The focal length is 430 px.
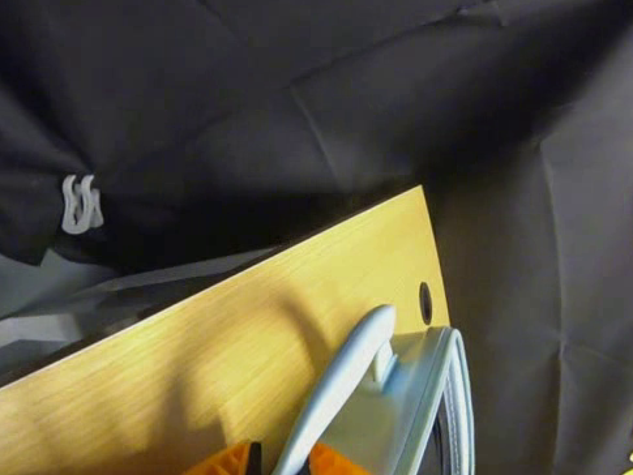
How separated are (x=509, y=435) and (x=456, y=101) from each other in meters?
0.622

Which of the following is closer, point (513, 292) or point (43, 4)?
point (43, 4)

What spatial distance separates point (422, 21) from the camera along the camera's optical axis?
46.9cm

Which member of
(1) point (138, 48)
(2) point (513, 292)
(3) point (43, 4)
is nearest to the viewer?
(3) point (43, 4)

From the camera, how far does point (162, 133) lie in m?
0.605

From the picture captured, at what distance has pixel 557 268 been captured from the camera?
52.3 centimetres

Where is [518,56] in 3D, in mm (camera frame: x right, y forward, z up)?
(274, 469, 282)

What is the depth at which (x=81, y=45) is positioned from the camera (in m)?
0.410

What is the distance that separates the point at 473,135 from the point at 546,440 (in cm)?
59.0

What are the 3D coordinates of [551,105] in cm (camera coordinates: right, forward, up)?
(31.6, 47.3, 20.8)

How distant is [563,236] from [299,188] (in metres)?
0.414

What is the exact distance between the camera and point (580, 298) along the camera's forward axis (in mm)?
516

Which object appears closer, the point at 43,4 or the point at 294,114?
the point at 43,4

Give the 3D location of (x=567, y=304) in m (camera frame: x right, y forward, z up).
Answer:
(0.369, 0.527, -0.101)

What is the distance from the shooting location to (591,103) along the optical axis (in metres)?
0.449

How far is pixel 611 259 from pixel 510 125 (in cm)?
25.4

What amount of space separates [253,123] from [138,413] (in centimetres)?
56.6

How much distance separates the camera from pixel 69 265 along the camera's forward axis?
0.778m

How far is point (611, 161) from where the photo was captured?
1.508 feet

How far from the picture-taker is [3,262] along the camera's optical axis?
2.127 feet

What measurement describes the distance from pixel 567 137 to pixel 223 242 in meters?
0.607

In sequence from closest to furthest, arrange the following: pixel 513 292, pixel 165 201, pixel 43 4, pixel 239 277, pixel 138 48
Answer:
pixel 239 277, pixel 43 4, pixel 138 48, pixel 513 292, pixel 165 201
